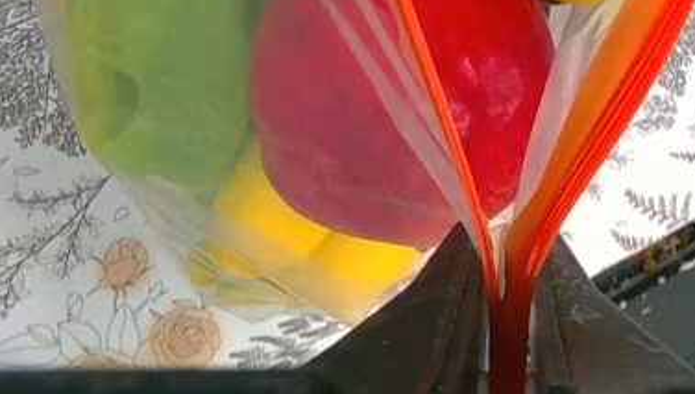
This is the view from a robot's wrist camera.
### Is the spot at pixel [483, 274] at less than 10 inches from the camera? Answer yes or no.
yes

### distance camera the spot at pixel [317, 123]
about 6.8 inches

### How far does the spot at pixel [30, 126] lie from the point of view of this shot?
about 13.6 inches

